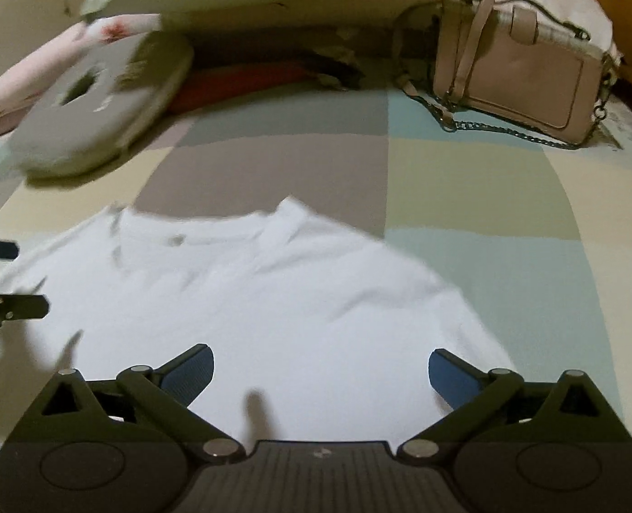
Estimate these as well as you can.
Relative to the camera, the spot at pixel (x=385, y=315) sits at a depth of twenty centimetres.
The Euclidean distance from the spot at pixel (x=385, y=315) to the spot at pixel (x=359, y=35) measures forty-five centimetres.
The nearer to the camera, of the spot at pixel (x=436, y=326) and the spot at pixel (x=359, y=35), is the spot at pixel (x=436, y=326).
